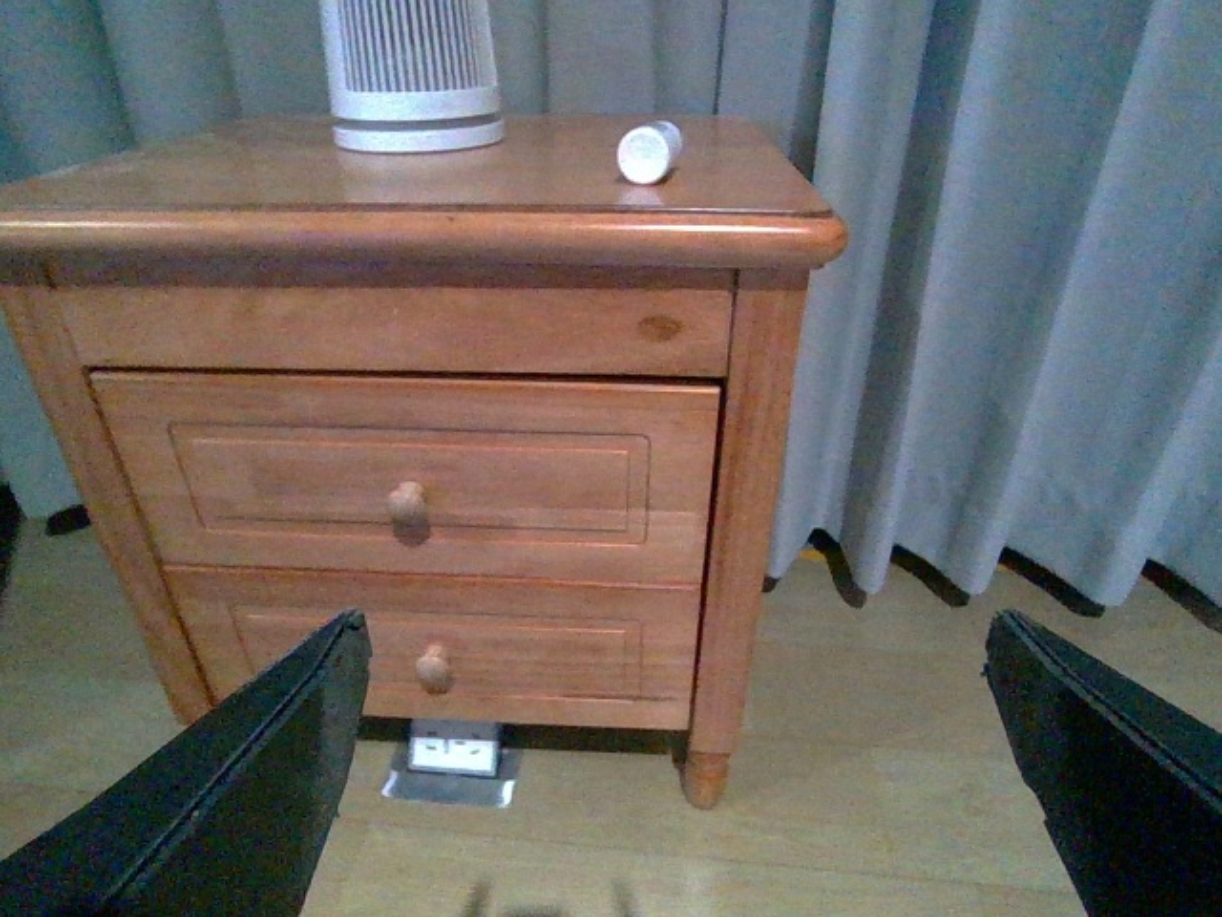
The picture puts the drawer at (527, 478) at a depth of 487 millimetres.
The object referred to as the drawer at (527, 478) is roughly 389 millimetres long.
